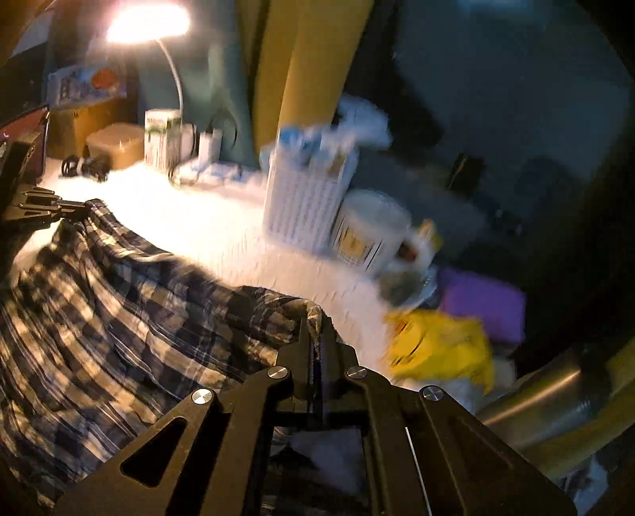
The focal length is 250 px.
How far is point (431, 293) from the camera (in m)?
0.31
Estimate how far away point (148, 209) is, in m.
0.31
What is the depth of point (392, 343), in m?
0.25
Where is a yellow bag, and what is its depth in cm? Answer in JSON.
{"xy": [433, 344], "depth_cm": 20.4}
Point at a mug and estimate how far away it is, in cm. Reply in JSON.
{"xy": [371, 228], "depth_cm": 28.9}
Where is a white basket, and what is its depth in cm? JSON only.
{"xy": [303, 201], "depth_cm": 29.6}
